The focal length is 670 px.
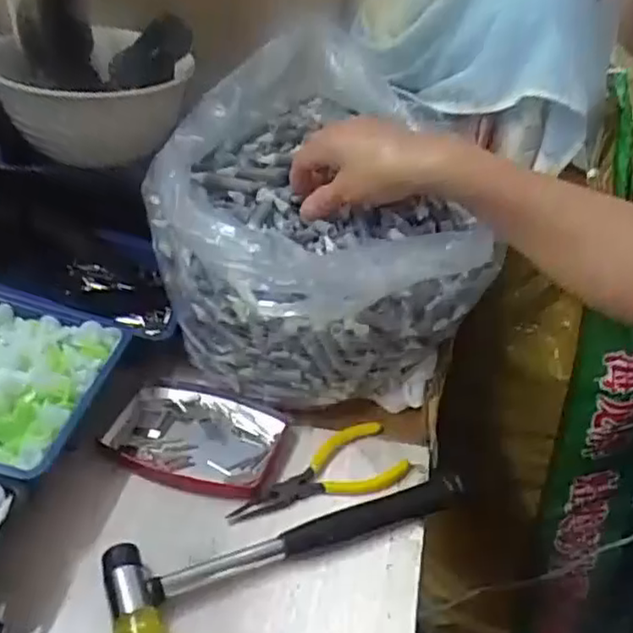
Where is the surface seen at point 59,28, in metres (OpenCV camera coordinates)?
(-0.212, -0.238, 0.553)

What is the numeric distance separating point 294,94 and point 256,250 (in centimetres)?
24.0

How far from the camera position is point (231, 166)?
0.524 metres

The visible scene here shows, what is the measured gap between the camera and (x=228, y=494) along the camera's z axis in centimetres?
44.2

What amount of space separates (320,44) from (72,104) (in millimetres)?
202

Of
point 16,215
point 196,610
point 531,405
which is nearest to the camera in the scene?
point 196,610

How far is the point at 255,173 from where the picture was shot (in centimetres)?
52.8

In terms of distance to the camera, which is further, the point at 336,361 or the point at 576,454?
the point at 576,454

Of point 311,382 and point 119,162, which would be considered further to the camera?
point 119,162

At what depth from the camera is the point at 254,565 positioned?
0.398 meters

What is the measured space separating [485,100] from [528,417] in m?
0.273

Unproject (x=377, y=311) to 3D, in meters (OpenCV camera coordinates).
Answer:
(0.040, -0.003, 0.438)

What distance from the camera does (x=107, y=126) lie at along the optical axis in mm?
504

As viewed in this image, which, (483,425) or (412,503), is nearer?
(412,503)

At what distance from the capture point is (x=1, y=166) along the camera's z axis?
1.797 feet

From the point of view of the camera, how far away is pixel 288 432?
49.1 centimetres

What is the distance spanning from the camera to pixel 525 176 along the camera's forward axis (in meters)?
0.482

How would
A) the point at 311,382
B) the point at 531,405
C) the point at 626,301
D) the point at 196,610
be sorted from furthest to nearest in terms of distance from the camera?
1. the point at 531,405
2. the point at 311,382
3. the point at 626,301
4. the point at 196,610

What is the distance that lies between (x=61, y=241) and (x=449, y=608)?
0.611 metres

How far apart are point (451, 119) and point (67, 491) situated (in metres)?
0.397

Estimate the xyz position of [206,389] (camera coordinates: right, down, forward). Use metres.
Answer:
(-0.083, 0.056, 0.509)

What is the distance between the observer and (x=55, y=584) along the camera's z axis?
40.8cm

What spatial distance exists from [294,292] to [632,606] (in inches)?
24.66
